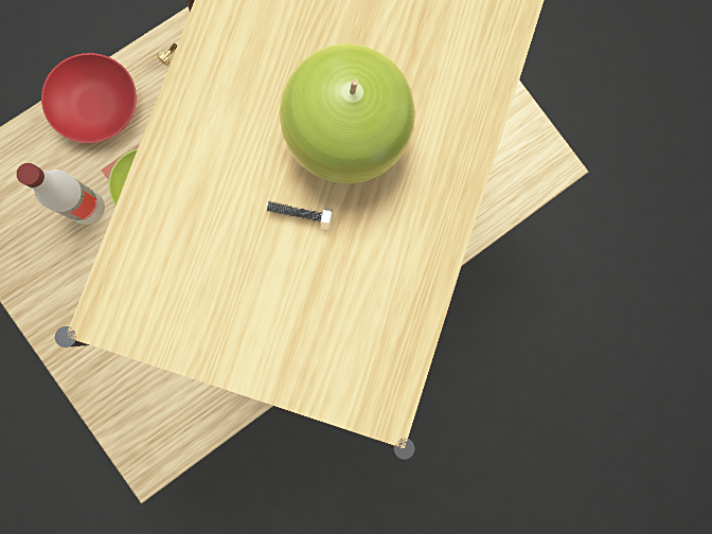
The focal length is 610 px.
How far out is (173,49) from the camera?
1066mm

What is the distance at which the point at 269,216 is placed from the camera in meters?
0.30

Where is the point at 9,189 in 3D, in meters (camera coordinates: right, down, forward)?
(-0.593, -0.133, 1.031)

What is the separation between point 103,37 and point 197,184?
1.83m

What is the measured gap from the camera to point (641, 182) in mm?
1973

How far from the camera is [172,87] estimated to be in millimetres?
301

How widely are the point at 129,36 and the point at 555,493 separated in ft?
6.22

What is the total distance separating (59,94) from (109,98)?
0.08 metres

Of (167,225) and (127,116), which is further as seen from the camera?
(127,116)

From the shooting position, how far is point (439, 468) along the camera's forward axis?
1.82m

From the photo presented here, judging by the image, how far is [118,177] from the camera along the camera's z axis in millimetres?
1033

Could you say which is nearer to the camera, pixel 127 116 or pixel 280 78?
pixel 280 78

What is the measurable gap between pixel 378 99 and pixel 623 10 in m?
2.12

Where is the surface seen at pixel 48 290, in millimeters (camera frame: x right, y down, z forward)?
(-520, 40, 1021)

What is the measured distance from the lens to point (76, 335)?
285mm

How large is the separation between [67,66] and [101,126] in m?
0.11

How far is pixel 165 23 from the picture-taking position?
108.4cm

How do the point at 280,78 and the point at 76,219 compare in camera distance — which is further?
the point at 76,219

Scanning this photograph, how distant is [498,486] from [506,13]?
1.74 meters

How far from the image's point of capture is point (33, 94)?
1823 mm

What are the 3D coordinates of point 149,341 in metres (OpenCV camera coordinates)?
(-0.098, 0.035, 0.288)
